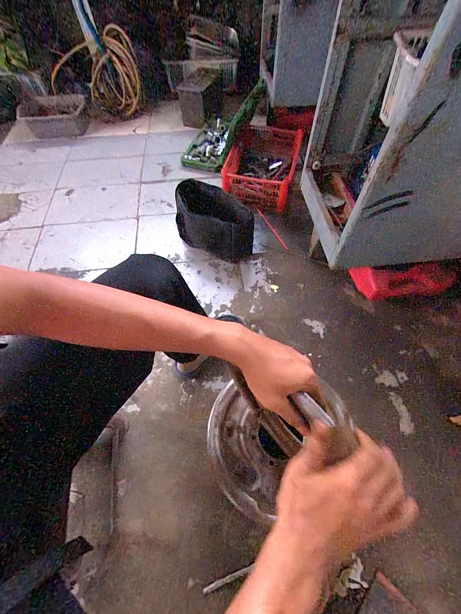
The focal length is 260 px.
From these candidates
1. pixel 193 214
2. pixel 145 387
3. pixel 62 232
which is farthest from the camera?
pixel 62 232

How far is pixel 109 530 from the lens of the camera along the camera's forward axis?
0.598 metres

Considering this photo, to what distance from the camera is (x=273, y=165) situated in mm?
1207

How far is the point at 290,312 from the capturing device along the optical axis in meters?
0.893

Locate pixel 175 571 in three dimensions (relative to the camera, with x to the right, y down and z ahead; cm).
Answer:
(-11.7, 56.5, 55.8)

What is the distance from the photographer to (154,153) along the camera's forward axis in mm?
1348

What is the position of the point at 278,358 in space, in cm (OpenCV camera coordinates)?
(5.5, 5.9, 30.0)

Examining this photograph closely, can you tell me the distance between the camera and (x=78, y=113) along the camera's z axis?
4.462ft

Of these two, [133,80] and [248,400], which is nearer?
[248,400]

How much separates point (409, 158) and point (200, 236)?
0.679m

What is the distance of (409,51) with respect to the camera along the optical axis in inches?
23.10

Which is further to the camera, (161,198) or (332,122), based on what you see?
(161,198)

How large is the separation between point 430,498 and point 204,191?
1.079 m

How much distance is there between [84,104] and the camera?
4.449ft

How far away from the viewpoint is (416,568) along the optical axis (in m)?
0.569

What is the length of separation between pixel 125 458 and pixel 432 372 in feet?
2.918

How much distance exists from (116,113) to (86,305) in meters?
1.791

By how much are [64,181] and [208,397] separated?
124.5 centimetres

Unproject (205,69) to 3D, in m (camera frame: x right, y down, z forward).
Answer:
(-0.116, -1.086, 1.196)

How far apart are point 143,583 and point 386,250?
950mm

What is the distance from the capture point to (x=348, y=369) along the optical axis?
0.798 meters

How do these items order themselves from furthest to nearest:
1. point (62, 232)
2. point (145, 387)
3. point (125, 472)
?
1. point (62, 232)
2. point (145, 387)
3. point (125, 472)
